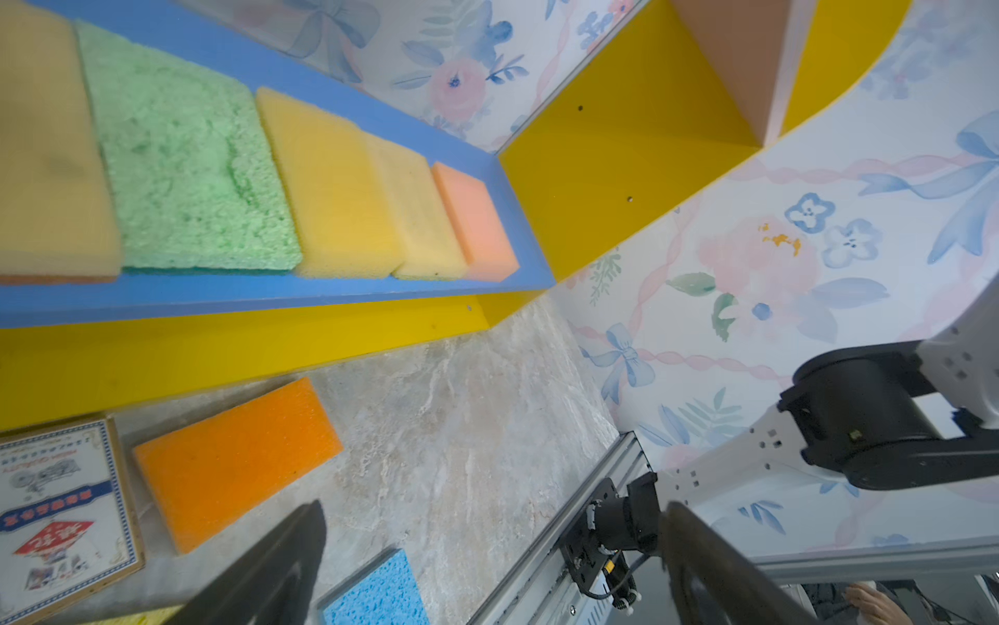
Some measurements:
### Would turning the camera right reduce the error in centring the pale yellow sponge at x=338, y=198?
no

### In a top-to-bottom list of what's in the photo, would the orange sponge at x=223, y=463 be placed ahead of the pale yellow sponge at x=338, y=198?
no

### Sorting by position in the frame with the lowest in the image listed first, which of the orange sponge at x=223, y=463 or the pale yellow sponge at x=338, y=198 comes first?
the orange sponge

